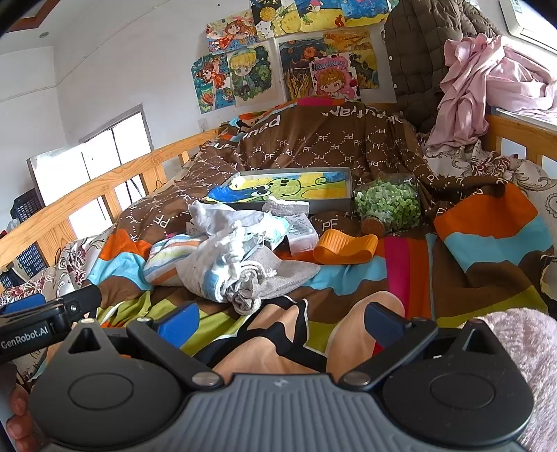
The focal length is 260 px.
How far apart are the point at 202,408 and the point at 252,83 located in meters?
1.573

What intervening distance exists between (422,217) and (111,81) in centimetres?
222.6

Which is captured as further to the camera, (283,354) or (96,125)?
(96,125)

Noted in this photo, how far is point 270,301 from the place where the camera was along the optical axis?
1.047 ft

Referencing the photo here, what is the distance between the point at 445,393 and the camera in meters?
0.043

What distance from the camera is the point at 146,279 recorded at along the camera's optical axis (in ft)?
1.257

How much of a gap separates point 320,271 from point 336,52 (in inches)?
51.48

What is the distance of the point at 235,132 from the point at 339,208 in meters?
0.918

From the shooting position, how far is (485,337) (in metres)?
0.064

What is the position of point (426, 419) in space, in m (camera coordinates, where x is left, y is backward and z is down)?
(-0.030, -0.037, 0.037)

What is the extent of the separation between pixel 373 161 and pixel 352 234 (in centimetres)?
33.3

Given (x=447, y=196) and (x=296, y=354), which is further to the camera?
(x=447, y=196)

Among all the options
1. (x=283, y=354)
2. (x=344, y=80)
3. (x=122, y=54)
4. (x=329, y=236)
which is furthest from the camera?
(x=122, y=54)

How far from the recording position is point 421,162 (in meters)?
0.599

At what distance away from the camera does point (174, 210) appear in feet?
1.799

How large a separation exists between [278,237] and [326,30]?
4.314 feet

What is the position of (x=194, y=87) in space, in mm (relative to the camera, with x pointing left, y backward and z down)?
(550, -1354, -976)

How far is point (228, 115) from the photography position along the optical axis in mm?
1416

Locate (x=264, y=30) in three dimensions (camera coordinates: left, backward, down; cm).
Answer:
(9.7, -109.5, -119.0)

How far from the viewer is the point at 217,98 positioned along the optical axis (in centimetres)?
137.3

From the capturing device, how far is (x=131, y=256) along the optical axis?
0.416 m

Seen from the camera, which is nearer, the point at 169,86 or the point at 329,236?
the point at 329,236

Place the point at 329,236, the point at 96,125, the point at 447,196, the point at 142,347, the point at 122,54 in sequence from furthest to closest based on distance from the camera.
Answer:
the point at 96,125
the point at 122,54
the point at 447,196
the point at 329,236
the point at 142,347
